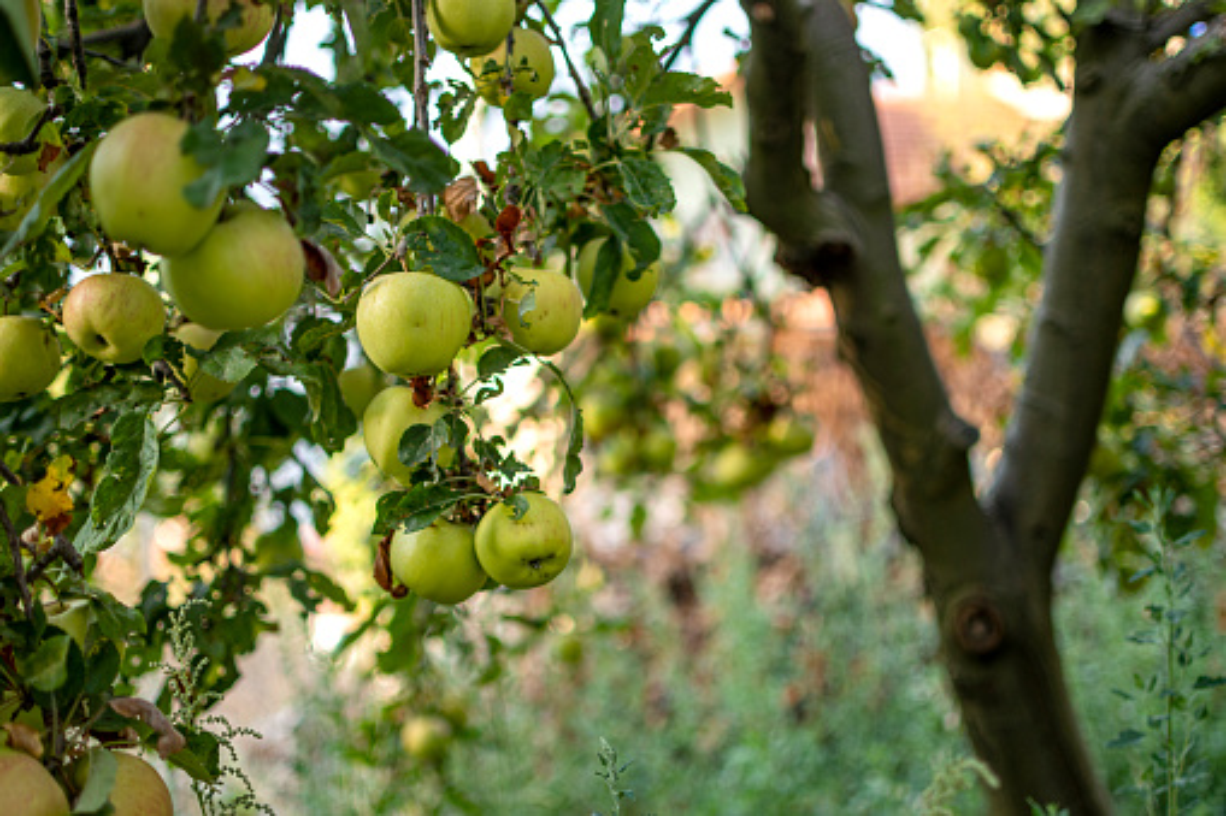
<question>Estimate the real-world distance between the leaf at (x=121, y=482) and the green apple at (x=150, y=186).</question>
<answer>Roughly 218mm</answer>
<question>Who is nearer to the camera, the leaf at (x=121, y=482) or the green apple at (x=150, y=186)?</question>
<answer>The green apple</answer>
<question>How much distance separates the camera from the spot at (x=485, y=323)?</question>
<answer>Roughly 938mm</answer>
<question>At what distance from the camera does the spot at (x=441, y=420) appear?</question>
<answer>Roughly 898mm</answer>
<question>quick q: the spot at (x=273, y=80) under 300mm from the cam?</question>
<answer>No</answer>
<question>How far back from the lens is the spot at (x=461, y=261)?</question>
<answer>Roughly 874mm</answer>
